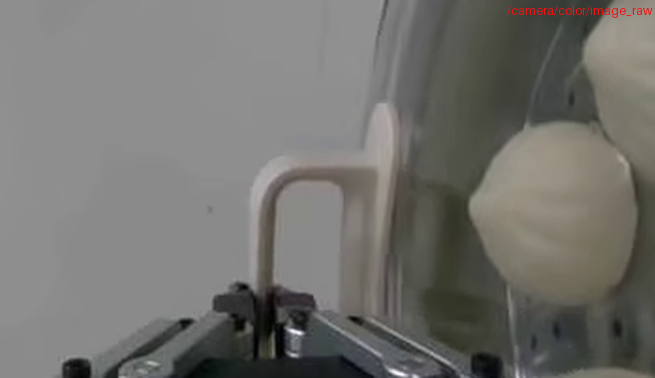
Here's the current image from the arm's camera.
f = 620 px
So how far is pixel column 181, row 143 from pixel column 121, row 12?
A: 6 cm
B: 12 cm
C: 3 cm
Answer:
B
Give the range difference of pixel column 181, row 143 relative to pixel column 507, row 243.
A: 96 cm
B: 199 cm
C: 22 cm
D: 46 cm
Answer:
C
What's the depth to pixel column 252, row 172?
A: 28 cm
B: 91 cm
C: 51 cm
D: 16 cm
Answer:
C
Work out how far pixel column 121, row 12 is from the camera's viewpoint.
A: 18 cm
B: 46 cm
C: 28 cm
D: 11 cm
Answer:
B
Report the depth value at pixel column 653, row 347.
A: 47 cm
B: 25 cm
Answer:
B
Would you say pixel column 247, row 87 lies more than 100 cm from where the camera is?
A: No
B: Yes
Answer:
A
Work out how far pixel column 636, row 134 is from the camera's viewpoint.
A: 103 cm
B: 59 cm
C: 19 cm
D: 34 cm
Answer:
C
